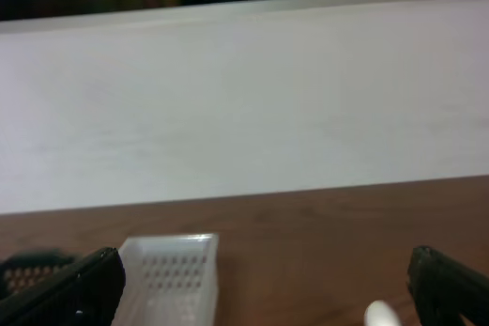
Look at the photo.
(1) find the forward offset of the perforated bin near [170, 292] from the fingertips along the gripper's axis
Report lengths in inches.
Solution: 9.0 inches.
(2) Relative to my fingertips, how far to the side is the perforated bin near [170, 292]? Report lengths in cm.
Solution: 12.4 centimetres to the left.
